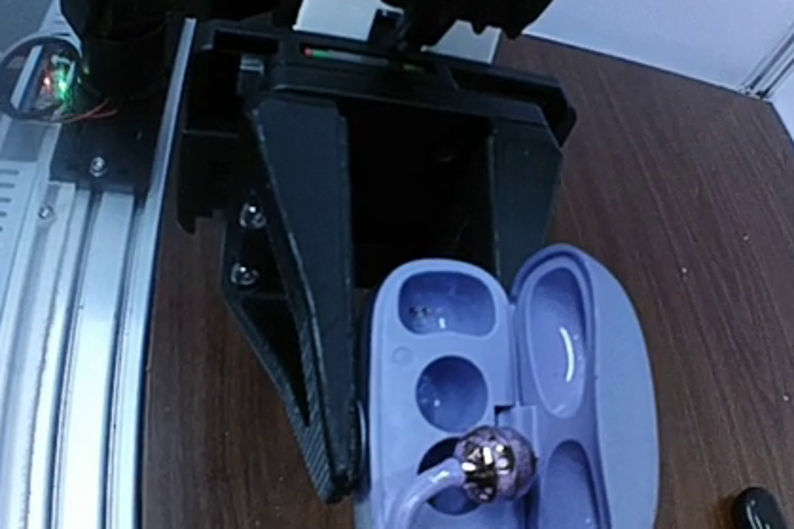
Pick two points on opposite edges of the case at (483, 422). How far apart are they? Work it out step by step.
Real size ~ 4.7 cm
Edge pixels: (365, 416), (657, 433)
Size in pixels = sqrt((657 - 365)**2 + (433 - 416)**2) = 292 px
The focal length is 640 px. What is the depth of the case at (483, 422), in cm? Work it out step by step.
Depth = focal length * real size / size in pixels = 640 * 4.7 / 292 = 10.3 cm
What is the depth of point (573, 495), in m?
0.099
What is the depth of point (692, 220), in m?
0.562
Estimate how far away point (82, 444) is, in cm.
29.1
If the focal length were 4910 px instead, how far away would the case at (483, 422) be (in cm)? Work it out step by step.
Depth = focal length * real size / size in pixels = 4910 * 4.7 / 292 = 79.0 cm
